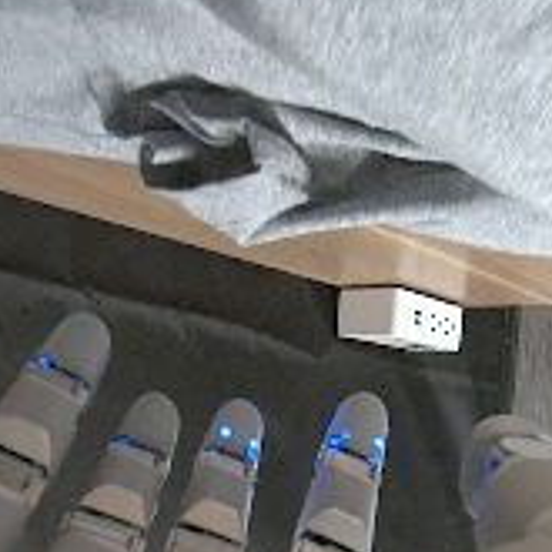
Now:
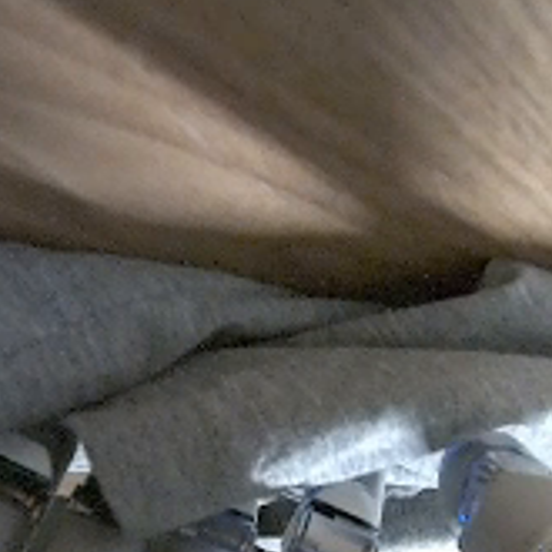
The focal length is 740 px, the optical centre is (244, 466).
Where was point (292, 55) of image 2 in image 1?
out of view
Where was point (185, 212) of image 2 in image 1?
out of view
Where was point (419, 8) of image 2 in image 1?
out of view
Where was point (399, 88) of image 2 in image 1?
out of view
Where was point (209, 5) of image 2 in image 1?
out of view
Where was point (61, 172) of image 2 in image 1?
out of view
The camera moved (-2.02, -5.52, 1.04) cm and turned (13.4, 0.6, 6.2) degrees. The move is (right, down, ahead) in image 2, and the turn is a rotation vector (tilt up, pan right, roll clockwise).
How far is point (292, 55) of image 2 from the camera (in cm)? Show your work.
Same point in image 1: out of view, so can't triangulate
Depth ≈ 8.6 cm
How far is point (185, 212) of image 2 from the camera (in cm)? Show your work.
Same point in image 1: out of view, so can't triangulate
Depth ≈ 12.0 cm
